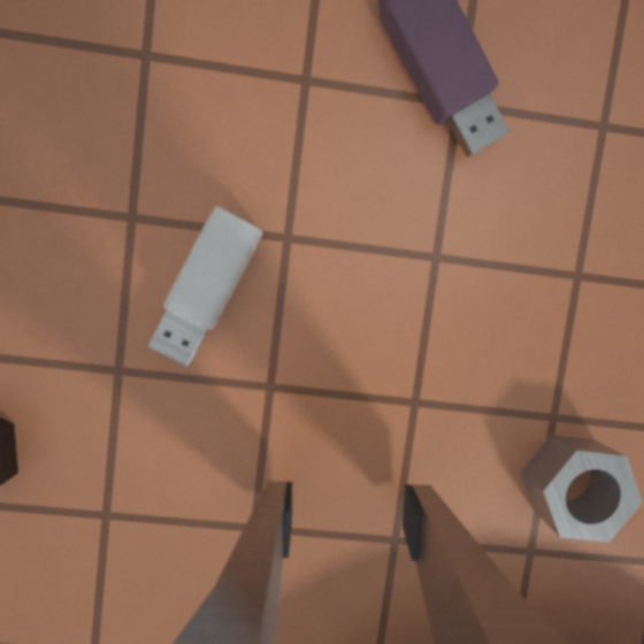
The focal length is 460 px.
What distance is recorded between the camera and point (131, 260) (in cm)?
12.9

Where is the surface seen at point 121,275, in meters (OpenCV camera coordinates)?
(-0.057, -0.013, 0.129)

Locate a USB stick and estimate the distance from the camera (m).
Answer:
[205,285], 0.121 m

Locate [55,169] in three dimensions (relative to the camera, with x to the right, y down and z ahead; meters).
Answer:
(-0.073, -0.042, 0.126)

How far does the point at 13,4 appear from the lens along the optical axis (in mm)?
121

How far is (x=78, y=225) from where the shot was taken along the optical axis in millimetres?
128

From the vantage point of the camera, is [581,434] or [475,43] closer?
[475,43]

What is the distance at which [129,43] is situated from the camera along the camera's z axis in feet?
0.406

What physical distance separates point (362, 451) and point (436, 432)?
23mm

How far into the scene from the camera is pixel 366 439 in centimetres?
13.8

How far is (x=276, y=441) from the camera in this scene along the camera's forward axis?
13.7 cm

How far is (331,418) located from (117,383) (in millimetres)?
63

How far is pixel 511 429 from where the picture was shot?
0.141 meters

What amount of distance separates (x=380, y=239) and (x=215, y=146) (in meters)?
0.053

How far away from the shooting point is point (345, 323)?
135mm

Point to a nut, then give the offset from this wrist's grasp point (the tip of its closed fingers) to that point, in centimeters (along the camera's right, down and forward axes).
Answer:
(599, 496), offset (7.6, 0.0, 0.6)

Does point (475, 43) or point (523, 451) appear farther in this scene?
point (523, 451)

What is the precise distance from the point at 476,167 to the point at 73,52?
0.116 metres
